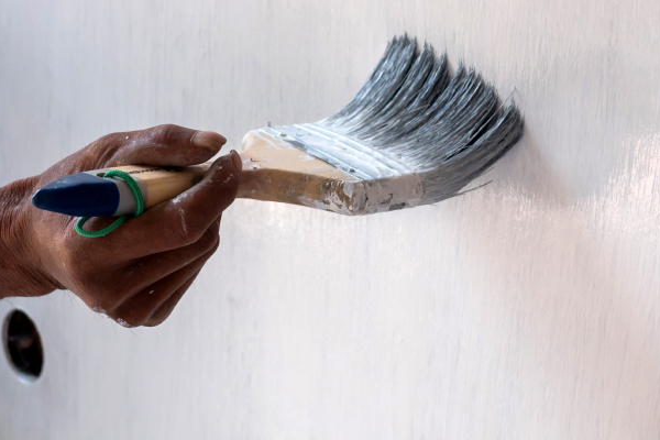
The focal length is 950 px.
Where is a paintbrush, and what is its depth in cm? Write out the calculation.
Pixel: (345, 149)
Opposite edges: (39, 206), (519, 112)
Span in the image = √((519 - 39)² + (206 - 112)²) = 489 px
Actual span ≈ 23.0 cm
Distance from the camera = focal length · actual span / span in the image = 950 · 23.0 / 489 = 44.7 cm
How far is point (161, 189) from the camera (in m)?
0.377
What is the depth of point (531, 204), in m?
0.463
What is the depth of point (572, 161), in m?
0.446
